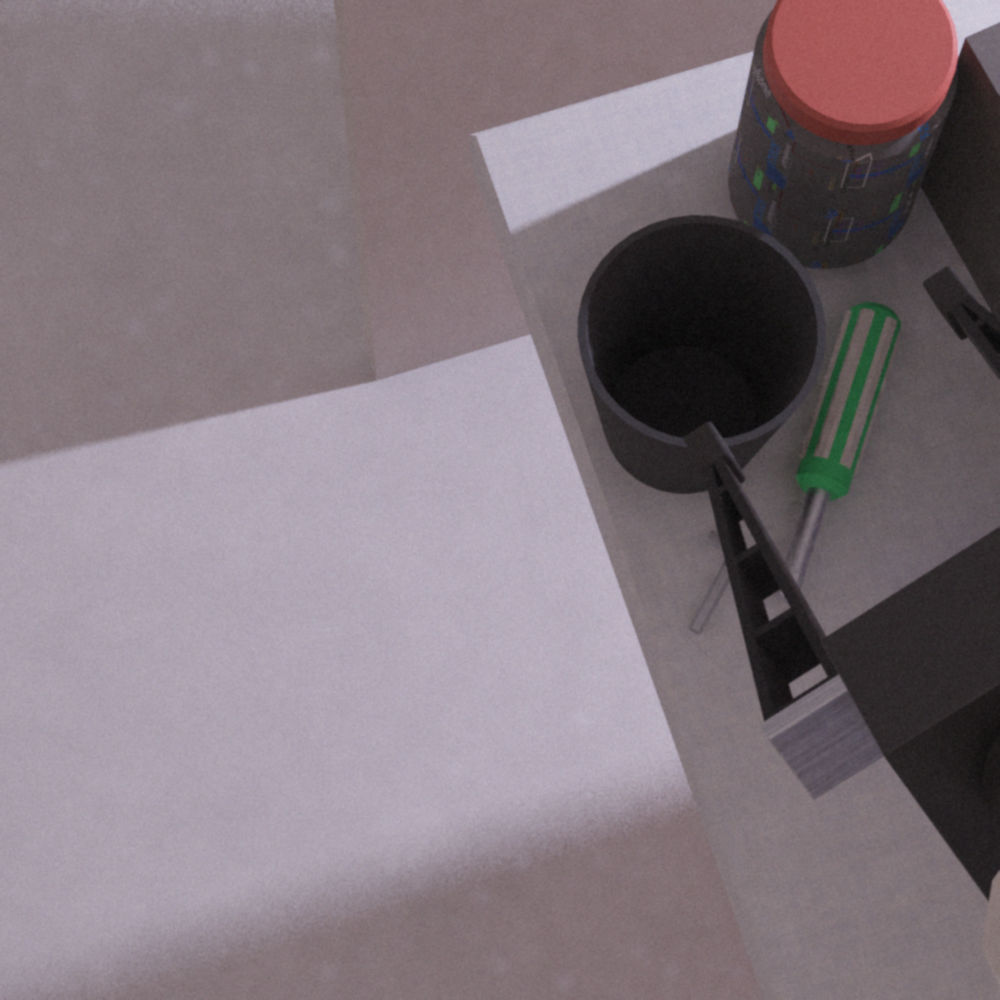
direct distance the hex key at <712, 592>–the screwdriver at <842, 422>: 80 mm.
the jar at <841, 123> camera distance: 989 mm.
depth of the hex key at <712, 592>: 1064 mm.
